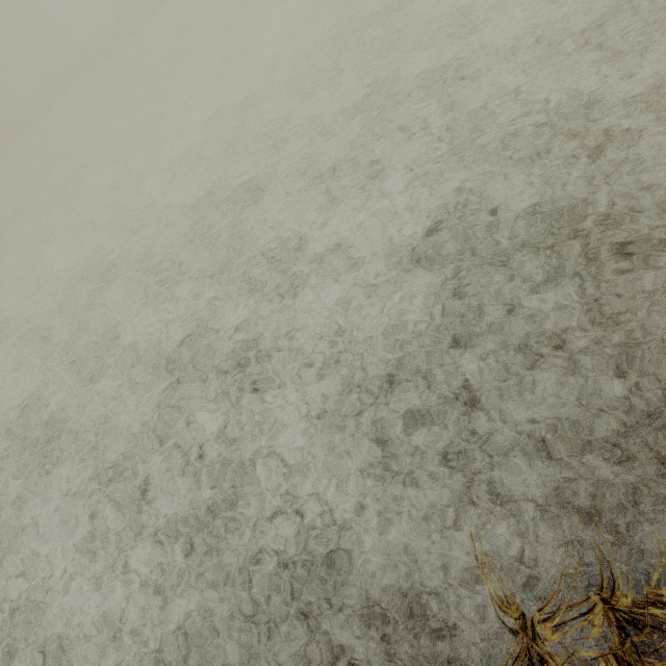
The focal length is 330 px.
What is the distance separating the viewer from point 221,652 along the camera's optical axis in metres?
3.76

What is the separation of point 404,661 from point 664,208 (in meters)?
5.58

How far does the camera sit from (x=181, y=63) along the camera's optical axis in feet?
68.4

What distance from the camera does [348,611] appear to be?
3.42 m

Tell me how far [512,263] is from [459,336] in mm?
1238

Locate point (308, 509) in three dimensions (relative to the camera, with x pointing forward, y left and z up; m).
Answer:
(4.11, 0.30, -2.17)

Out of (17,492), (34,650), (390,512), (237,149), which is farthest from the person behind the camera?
(237,149)

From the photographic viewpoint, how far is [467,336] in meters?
4.23

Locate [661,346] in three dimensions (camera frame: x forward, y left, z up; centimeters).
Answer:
(332, -327, -13)

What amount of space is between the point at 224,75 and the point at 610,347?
18362 millimetres

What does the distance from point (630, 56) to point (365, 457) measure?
727 cm

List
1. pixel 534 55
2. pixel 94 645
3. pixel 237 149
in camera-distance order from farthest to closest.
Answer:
pixel 237 149
pixel 534 55
pixel 94 645

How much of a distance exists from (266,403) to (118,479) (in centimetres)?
314

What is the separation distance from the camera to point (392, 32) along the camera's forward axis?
9.22 m

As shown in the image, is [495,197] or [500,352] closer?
[500,352]

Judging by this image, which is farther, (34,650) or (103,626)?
(34,650)

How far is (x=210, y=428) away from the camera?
541 cm

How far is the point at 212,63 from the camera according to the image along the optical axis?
17.2 m

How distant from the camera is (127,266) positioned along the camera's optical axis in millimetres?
9773

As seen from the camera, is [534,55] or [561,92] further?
[534,55]

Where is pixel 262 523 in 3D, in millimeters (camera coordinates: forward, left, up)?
(4270, 901, -2448)

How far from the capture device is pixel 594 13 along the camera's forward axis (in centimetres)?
599
